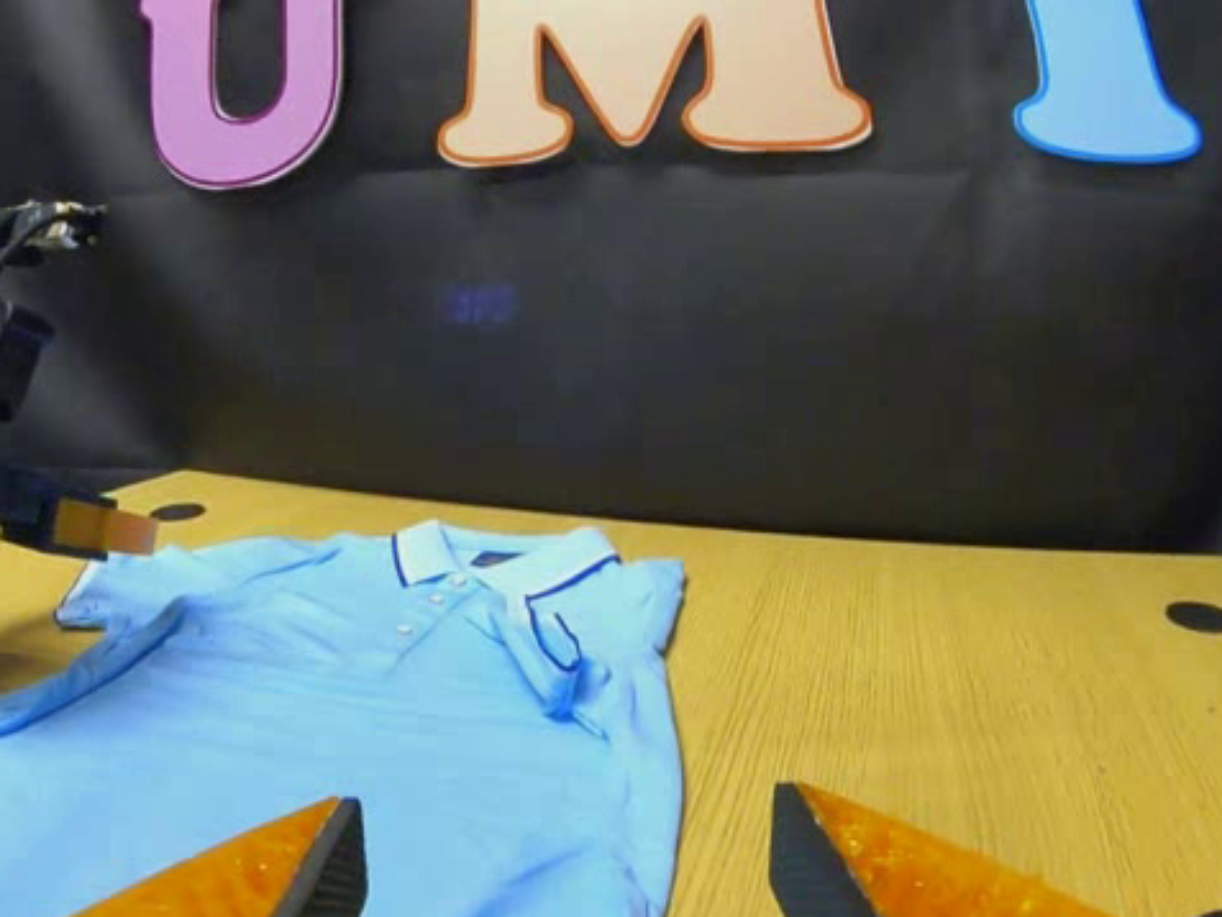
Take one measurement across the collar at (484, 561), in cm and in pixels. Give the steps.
Actual size ≈ 15.5 cm
Opposite edges: (392, 558), (602, 565)
Size in pixels = √((602 − 392)² + (565 − 558)²) = 210 px
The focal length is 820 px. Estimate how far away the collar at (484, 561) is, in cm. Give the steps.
Depth = focal length × actual size / size in pixels = 820 × 15.5 / 210 = 60.5 cm
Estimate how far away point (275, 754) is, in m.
0.345
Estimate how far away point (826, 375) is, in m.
0.636
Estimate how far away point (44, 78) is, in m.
0.755
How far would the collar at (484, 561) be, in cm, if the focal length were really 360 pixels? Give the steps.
Depth = focal length × actual size / size in pixels = 360 × 15.5 / 210 = 26.6 cm
